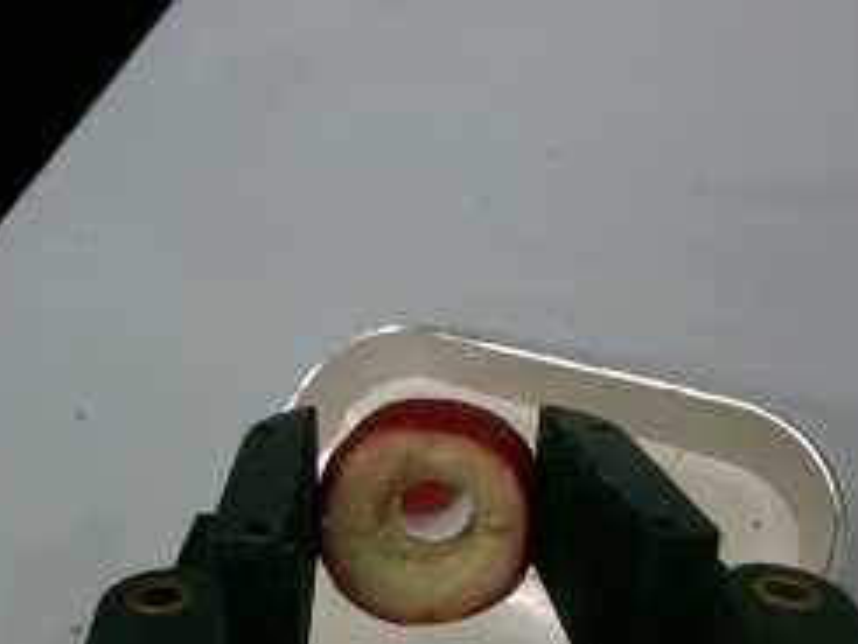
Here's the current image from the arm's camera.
Operator: 1 centimetre: is the fruit slice near (429,470) wider than that?
Robot: yes
